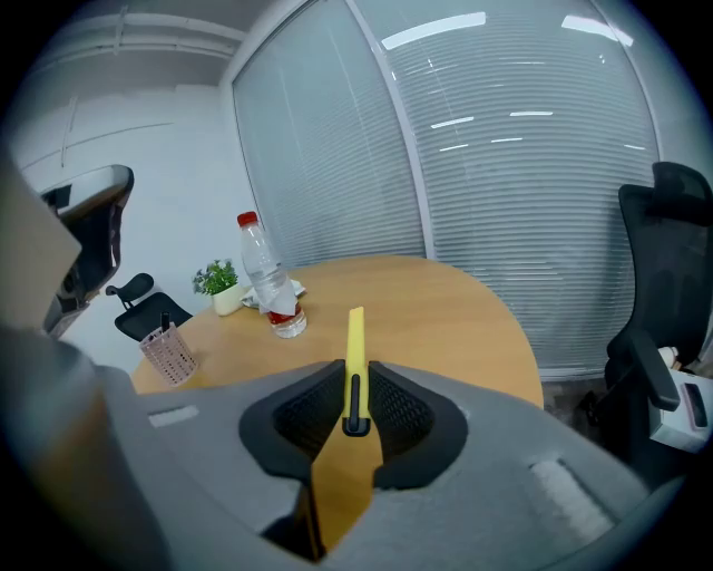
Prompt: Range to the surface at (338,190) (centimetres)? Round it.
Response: Depth: 70cm.

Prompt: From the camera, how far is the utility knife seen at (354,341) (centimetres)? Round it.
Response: Maybe 12cm.

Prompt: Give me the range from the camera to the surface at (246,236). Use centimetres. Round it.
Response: It's about 22cm away.

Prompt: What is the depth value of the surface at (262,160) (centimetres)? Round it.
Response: Roughly 82cm.

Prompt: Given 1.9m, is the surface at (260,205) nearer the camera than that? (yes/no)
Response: Yes

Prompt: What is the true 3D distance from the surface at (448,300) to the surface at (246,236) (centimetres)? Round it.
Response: 34cm or so.

